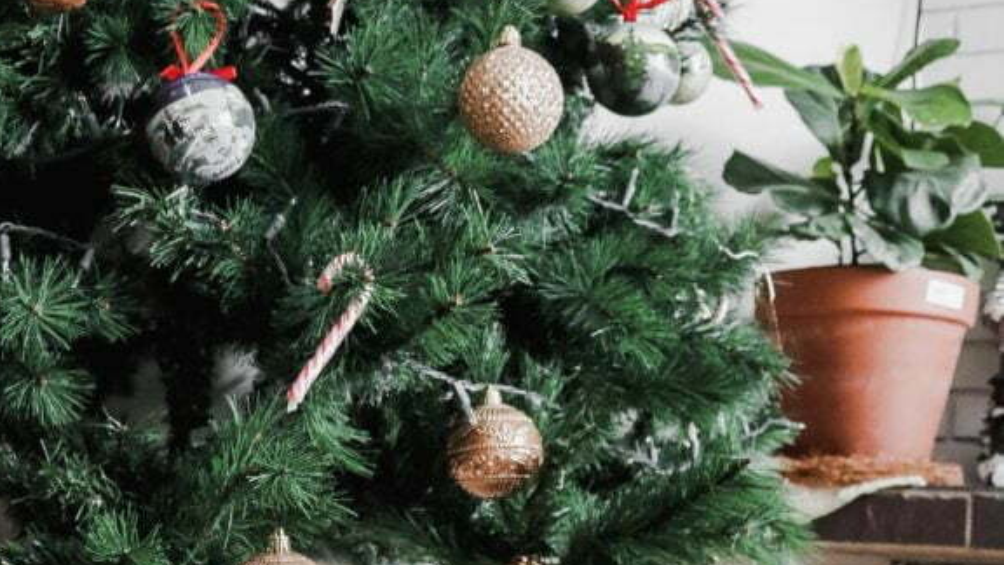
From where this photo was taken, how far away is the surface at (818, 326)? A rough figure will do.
Its depth is about 2.1 m.

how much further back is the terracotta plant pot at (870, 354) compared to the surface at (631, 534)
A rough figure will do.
Estimated 0.5 m.

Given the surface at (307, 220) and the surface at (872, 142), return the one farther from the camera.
The surface at (872, 142).

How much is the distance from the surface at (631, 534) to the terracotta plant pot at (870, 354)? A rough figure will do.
~0.6 m

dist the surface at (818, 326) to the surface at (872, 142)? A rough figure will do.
Estimated: 0.2 m.

